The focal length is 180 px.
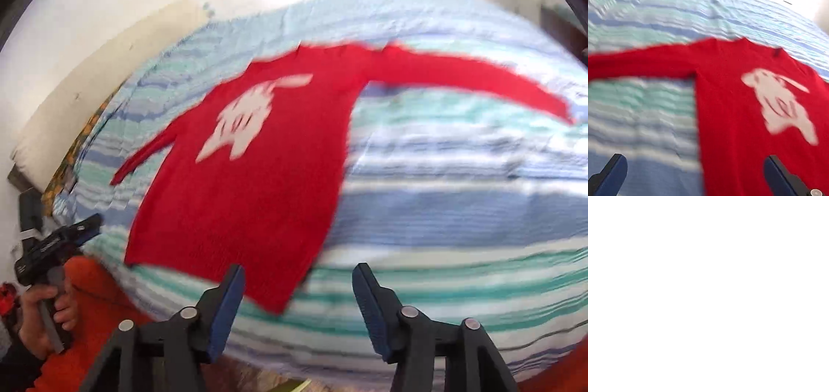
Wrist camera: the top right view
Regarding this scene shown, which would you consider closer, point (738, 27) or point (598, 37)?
point (598, 37)

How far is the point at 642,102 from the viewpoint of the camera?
0.253 meters

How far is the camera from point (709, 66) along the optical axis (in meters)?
0.352

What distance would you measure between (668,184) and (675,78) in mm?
189

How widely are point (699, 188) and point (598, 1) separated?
63.2 centimetres

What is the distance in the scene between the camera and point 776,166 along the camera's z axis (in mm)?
92

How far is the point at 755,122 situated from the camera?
0.265 m

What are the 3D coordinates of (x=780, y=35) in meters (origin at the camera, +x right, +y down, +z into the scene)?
(0.300, -0.260, 0.660)

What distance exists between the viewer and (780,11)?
1.108 meters

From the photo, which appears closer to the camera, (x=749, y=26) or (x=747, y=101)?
(x=747, y=101)

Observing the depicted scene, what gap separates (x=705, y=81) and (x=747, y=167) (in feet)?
0.547

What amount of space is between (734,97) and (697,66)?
96 millimetres

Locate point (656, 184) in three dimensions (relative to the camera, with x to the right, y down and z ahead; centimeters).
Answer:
(-5.5, 9.2, 16.8)

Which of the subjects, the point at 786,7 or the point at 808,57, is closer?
the point at 808,57

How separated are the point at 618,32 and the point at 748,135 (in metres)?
0.388

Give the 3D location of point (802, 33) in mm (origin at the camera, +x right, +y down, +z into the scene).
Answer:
(518, -357, 828)

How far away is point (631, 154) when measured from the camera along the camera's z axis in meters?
0.187

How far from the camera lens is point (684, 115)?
0.252 meters

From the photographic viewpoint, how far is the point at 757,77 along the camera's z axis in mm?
372

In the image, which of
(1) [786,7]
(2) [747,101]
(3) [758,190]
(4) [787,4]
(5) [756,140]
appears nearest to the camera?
(3) [758,190]

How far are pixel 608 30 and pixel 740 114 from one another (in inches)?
15.15

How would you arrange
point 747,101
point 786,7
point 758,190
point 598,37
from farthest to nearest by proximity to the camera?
point 786,7 > point 598,37 > point 747,101 > point 758,190

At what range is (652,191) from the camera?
6.33 inches
